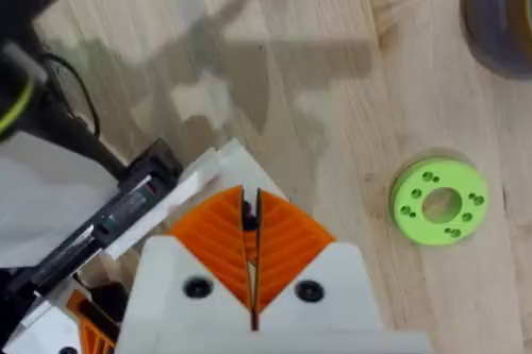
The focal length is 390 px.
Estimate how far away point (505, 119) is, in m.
0.37
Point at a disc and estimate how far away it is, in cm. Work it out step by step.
Pixel: (439, 200)
Endpoints: (391, 201), (486, 201)
Span in the image = 486 - 391 = 95 px
Actual span ≈ 9.2 cm
Distance = focal length · actual span / span in the image = 390 · 9.2 / 95 = 37.8 cm
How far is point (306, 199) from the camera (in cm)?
39.1
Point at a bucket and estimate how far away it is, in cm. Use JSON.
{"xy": [525, 33], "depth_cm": 25.7}
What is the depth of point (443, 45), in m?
0.35
